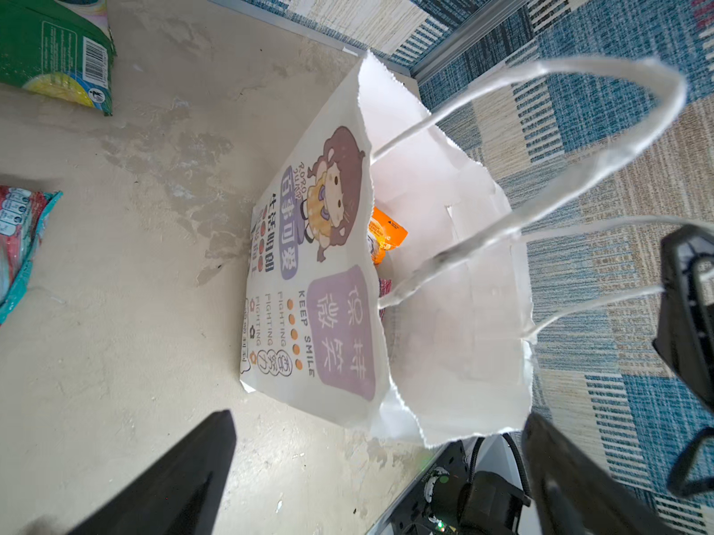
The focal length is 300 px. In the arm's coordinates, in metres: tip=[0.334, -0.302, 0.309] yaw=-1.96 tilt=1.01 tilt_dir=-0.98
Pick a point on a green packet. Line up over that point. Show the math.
Green packet: pixel (34, 46)
Going straight down, the gripper lands at: (177, 384)
Gap right in the image ~ -0.157 m
Gap up in the image ~ 0.258 m
Image right, in the arm's axes = (cos(yaw), sin(yaw)) = (cos(-1.96), sin(-1.96)) = (-0.379, -0.925)
Image up, in the arm's axes = (-sin(yaw), cos(yaw)) = (0.925, -0.379)
Move = gap right * image right + gap up * image up = -0.157 * (-0.379, -0.925) + 0.258 * (0.925, -0.379) = (0.298, 0.047) m
Target = tip + move = (0.334, -0.302) + (0.298, 0.047) = (0.632, -0.255) m
Distance to move = sqrt(0.298**2 + 0.047**2) = 0.302 m
Already lined up (within 0.02 m)? 0.302 >= 0.02, so no
